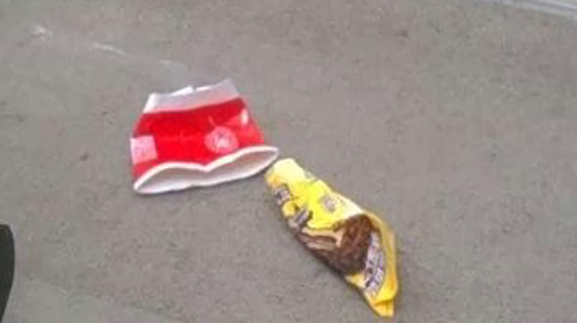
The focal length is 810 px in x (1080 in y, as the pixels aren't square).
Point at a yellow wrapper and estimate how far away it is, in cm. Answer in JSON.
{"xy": [348, 238], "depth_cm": 81.9}
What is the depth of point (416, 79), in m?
1.134
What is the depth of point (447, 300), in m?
0.801
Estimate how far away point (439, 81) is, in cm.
113.1
